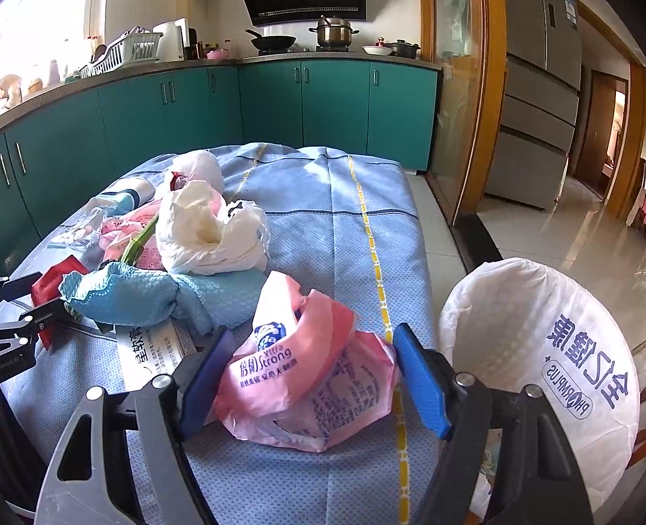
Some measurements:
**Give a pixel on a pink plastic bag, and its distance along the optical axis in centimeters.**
column 306, row 380, 7.8 cm

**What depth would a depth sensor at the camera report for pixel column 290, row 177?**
34.1 cm

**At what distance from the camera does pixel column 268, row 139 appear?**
160.1 cm

